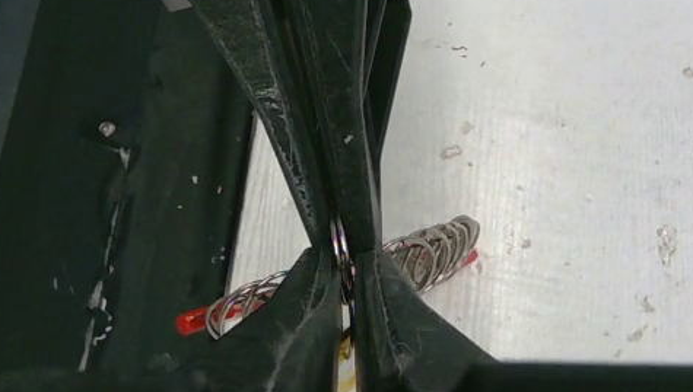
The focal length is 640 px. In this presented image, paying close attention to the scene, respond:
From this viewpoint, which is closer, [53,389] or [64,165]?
[53,389]

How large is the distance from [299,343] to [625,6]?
348mm

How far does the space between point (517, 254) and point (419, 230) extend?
5.8cm

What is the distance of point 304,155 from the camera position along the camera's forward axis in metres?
0.139

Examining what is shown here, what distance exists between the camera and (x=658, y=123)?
0.346 metres

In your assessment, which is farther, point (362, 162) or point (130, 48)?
point (130, 48)

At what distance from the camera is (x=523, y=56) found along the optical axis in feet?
1.174

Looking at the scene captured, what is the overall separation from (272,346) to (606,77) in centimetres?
32.0

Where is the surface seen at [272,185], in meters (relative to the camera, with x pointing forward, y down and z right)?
(0.344, -0.006, -0.040)

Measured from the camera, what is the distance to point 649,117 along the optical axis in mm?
347

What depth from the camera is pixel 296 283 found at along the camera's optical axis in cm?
11.8

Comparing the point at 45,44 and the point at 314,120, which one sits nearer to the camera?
the point at 314,120

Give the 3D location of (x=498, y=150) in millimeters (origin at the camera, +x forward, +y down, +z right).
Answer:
(345, -25, 83)

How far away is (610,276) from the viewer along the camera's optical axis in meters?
0.328

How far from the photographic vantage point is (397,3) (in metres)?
0.177

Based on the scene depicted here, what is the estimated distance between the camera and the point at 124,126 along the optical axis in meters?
0.353

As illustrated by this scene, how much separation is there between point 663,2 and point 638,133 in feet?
0.277
